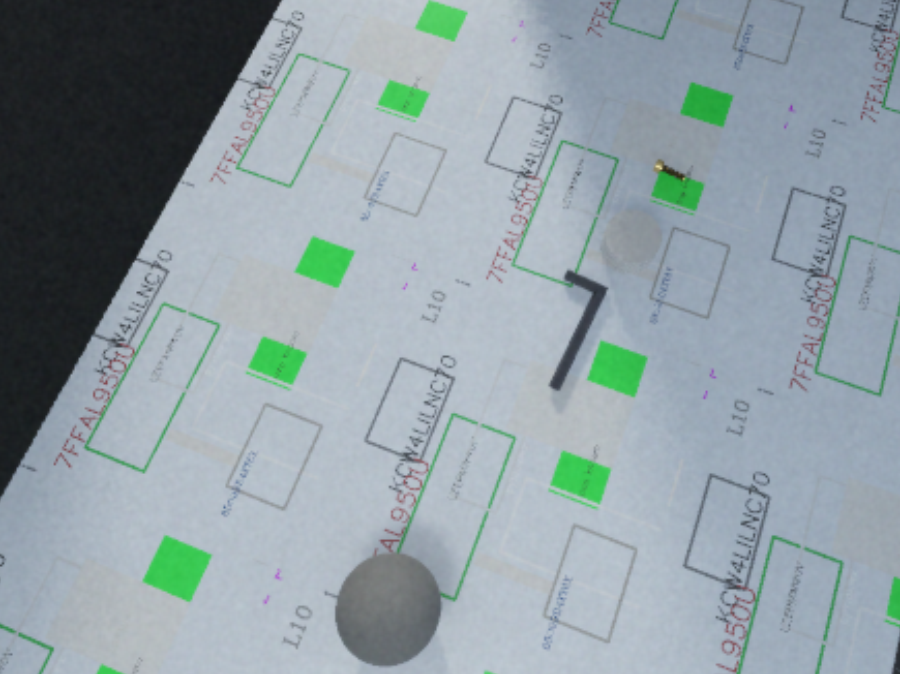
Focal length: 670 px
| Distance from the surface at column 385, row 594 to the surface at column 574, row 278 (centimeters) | 22.0 centimetres |
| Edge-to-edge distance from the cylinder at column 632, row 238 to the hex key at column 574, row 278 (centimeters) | 1.4 centimetres |
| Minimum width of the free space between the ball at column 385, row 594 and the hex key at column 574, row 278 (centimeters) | 12.8 centimetres |
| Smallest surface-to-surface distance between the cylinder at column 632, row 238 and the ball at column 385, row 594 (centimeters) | 21.7 centimetres |
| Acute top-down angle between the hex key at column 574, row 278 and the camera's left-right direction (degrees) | 62 deg |
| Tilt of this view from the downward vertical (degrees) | 15 deg |
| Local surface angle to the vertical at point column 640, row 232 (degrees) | 90 deg |
